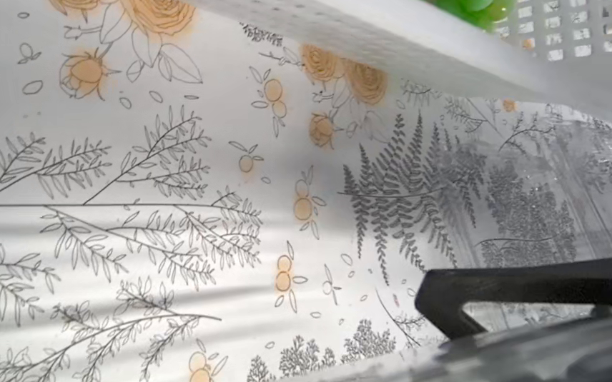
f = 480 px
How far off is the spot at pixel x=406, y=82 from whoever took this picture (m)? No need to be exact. approximately 0.34 m
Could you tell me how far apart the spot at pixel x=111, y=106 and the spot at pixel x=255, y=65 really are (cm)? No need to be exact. approximately 9 cm
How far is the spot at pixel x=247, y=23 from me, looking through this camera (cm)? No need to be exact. approximately 24 cm
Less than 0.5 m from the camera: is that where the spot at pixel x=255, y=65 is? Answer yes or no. yes
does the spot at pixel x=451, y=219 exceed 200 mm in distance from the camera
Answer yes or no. yes
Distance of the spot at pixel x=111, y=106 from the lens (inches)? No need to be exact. approximately 7 in
